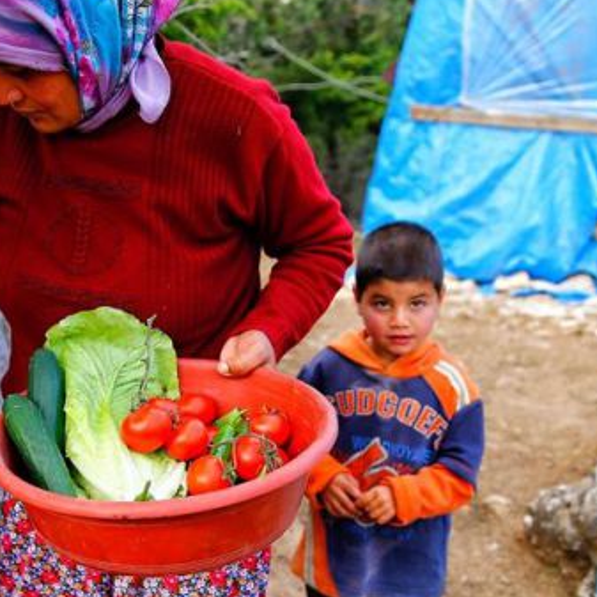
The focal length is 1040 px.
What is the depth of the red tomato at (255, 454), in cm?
191.2
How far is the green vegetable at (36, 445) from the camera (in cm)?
191.4
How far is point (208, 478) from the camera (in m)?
1.887
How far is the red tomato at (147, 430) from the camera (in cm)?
198.1
